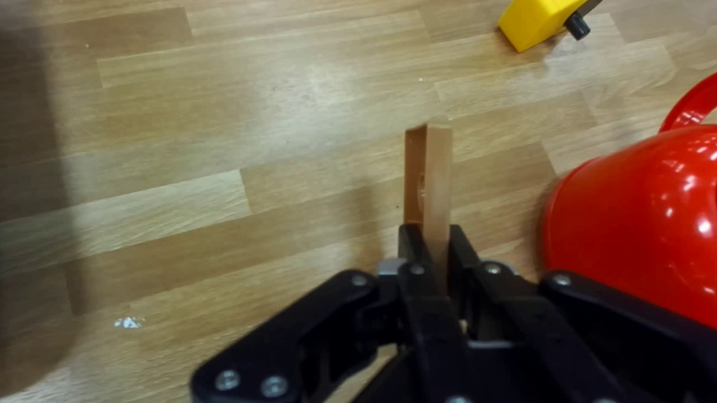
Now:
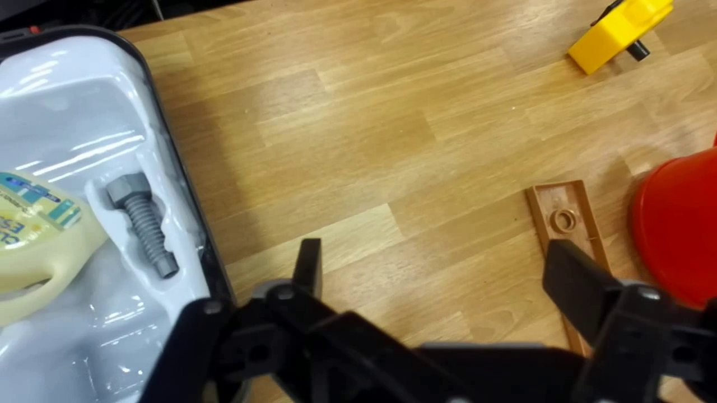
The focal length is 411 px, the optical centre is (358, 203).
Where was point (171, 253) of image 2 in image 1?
out of view
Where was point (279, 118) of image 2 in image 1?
[127, 57]
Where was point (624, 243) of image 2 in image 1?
[529, 250]
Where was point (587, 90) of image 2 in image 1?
[515, 69]
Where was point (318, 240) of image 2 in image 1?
on the gripper
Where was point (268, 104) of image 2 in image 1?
[116, 41]
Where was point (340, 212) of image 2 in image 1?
[177, 173]
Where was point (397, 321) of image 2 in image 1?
[223, 310]
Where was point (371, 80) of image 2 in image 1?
[250, 28]
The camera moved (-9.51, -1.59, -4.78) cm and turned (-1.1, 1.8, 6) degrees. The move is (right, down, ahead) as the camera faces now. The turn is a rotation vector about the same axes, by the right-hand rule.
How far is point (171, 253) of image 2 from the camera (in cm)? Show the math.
Match in image 1: out of view, so can't triangulate
Estimated depth ≈ 19.9 cm
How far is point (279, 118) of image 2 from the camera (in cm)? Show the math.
Match in image 1: (127, 57)
Lens distortion: small
With the camera's turn undone = (127, 57) rotated by (1.1, -1.8, -6) degrees = (93, 72)
Shift in x = 93 - 279 = -186 px
Pixels from centre = 93 - 358 = -265 px
Depth = (focal length · move right - pixels from centre · move ahead) / shift = (411 · (-9.51) - (-265) · (-4.78)) / (-186) = (-3908.61 - 1266.7) / (-186) = -5175.31 / (-186) = 27.8 cm
